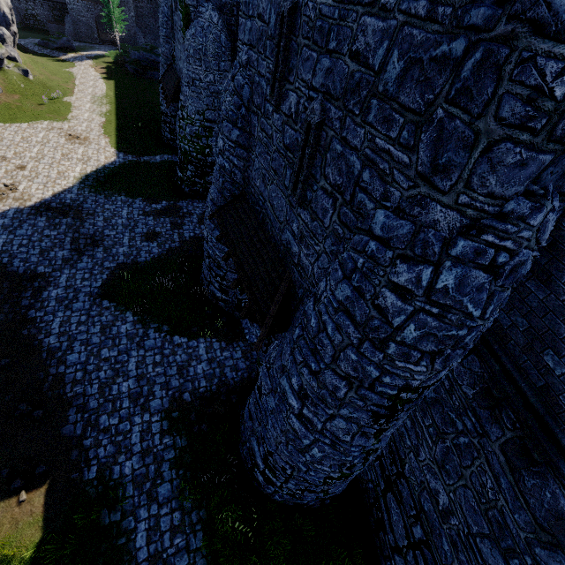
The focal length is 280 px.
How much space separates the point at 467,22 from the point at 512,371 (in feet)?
15.8

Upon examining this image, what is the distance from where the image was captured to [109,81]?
35719mm

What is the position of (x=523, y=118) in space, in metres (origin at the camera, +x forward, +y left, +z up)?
(2.66, -2.27, 1.54)

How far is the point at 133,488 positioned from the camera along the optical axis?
883 cm

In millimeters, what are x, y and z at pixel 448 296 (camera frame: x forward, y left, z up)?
(3623, -2134, -175)

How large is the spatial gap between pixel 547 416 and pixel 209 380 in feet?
34.1

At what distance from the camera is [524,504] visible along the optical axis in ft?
15.9

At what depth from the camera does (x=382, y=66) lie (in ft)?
13.0

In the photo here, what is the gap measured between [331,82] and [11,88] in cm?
3653

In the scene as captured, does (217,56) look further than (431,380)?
Yes

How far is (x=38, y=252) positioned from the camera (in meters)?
14.4

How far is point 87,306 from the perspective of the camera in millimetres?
12930

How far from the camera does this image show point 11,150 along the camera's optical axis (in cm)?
2019

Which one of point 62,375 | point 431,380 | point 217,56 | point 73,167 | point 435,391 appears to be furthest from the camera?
point 73,167

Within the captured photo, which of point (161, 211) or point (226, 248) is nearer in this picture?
point (226, 248)

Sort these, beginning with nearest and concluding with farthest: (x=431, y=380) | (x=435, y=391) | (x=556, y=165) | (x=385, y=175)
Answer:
1. (x=556, y=165)
2. (x=385, y=175)
3. (x=431, y=380)
4. (x=435, y=391)

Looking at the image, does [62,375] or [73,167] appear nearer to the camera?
[62,375]

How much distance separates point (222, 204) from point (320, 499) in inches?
425

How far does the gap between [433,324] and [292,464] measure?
235 inches

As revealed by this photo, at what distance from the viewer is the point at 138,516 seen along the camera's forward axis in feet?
27.6

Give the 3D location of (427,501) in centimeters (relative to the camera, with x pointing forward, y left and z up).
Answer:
(701, -360, -544)

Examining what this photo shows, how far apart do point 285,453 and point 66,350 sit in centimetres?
973

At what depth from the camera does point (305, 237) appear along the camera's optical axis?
674 centimetres
